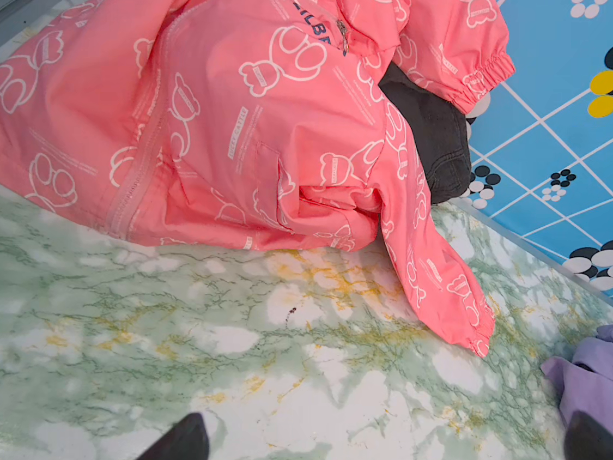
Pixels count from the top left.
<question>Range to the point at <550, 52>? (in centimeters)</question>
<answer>That's 39cm.</answer>
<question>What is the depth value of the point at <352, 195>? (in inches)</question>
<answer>13in, roughly.</answer>
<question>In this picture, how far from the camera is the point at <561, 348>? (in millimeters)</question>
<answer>540mm from the camera.</answer>
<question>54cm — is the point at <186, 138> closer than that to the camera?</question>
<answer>Yes</answer>
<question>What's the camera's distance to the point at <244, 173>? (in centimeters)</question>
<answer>30cm or so.</answer>
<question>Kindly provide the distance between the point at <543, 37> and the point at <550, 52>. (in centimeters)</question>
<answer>Approximately 2cm.</answer>
